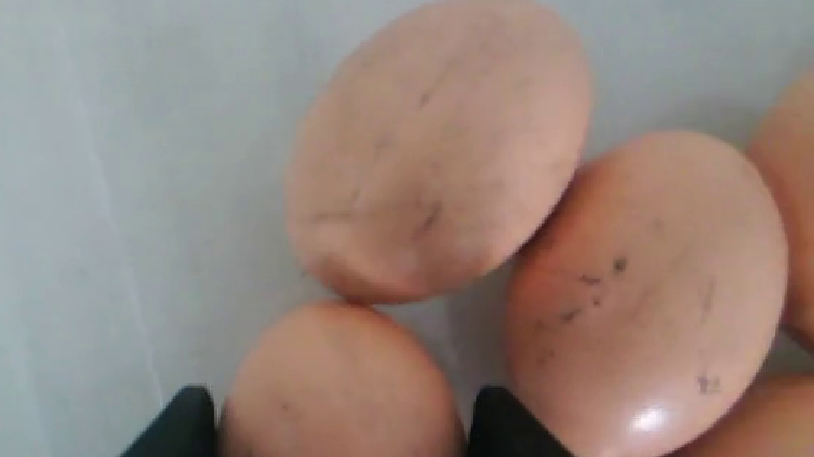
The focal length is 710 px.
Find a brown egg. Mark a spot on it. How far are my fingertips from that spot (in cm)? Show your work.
Where the fingertips would meet: at (345, 437), depth ~ 12.0 cm
Brown egg: at (440, 142), depth ~ 9.6 cm
Ahead = object depth - fingertip depth = 9.6 - 12.0 = -2.4 cm
Right of the fingertips ~ 1.3 cm
Down from the fingertips ~ -4.6 cm
Total distance = sqrt(ahead**2 + right**2 + down**2) = sqrt((-2.4)**2 + 1.3**2 + (-4.6)**2) = 5.3 cm
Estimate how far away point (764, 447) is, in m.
0.114
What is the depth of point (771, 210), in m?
0.110
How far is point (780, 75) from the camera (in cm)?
15.6
